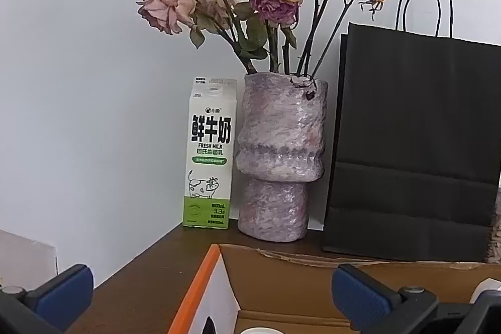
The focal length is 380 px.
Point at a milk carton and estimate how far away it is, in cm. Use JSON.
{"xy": [211, 107], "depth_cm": 55.6}
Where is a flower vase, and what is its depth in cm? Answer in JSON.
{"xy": [281, 136], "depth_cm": 50.3}
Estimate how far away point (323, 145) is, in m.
0.53
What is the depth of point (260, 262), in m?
0.32
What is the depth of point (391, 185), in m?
0.48
